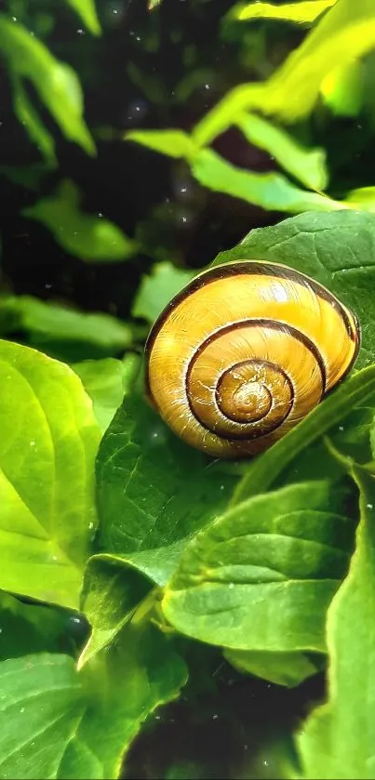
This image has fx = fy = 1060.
true width of the green leaf at x=264, y=573: 0.7 inches
the snail shell width: 0.8 inches
